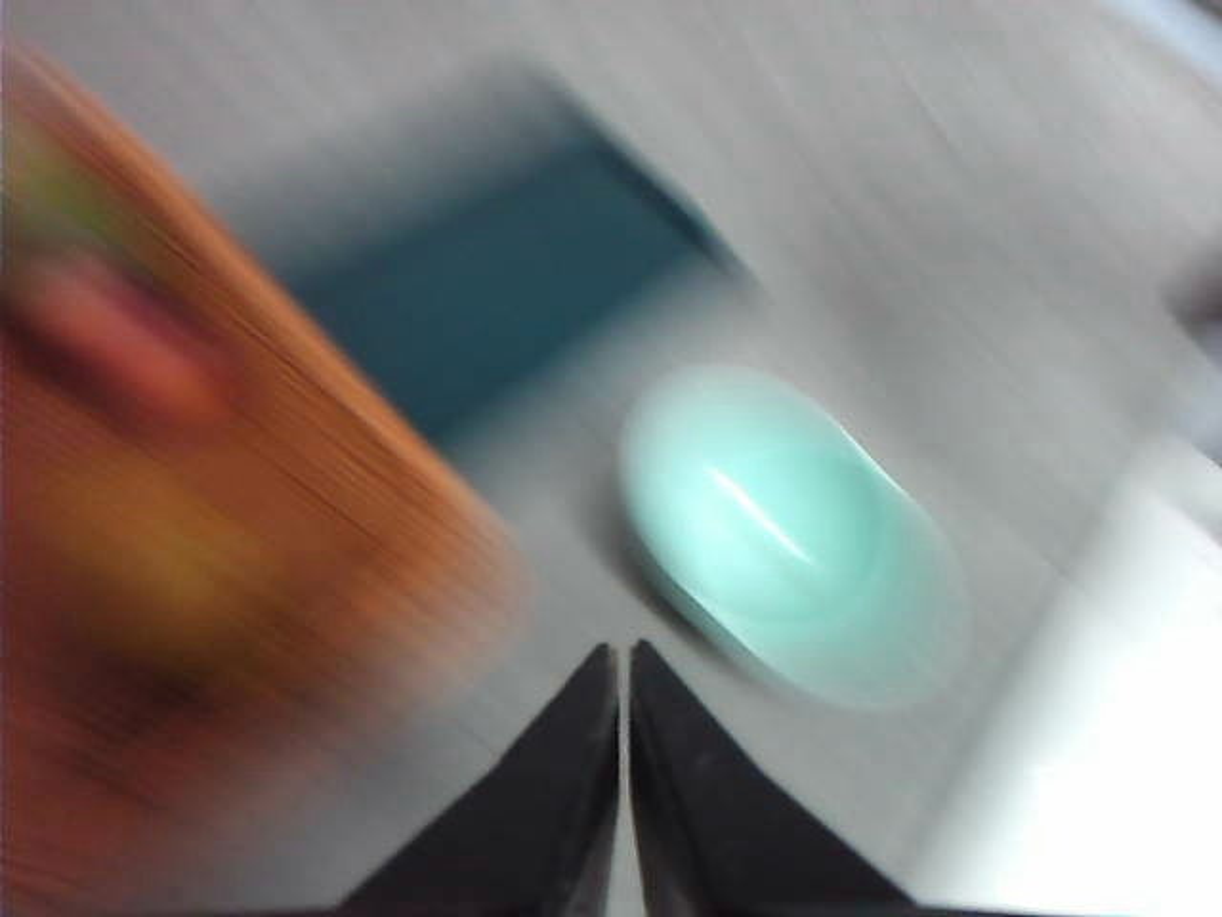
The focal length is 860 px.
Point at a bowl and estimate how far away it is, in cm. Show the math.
Pixel: (793, 537)
Edge pixels: (641, 401), (925, 685)
Size in the image = √((925 − 641)² + (685 − 401)²) = 402 px
True size ≈ 19.8 cm
Depth = focal length × true size ÷ size in the image = 860 × 19.8 ÷ 402 = 42.4 cm
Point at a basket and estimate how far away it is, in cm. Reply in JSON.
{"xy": [212, 575], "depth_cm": 32.2}
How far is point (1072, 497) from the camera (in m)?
0.494
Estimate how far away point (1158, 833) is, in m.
0.389
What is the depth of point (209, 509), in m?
0.330
